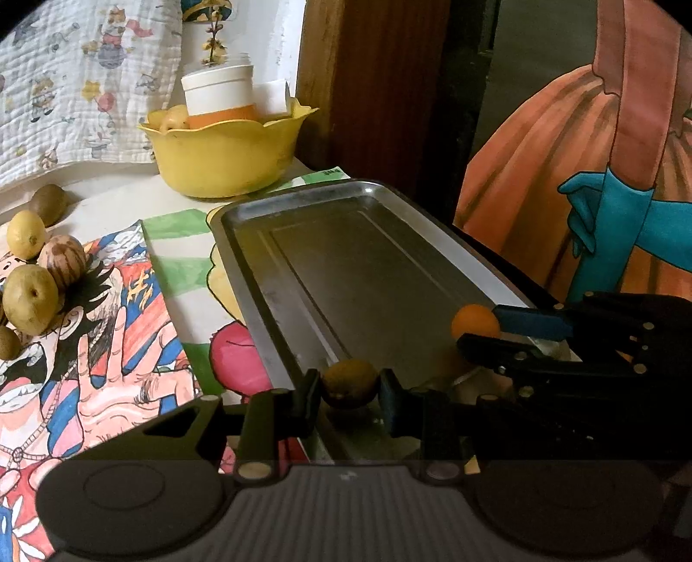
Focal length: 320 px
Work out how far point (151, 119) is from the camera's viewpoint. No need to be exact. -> 30 centimeters
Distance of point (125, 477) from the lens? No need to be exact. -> 5 centimeters
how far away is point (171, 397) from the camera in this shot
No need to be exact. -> 14 centimeters
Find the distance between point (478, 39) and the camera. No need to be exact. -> 34 centimeters
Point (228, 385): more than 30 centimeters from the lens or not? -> no
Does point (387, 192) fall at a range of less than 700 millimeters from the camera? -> yes
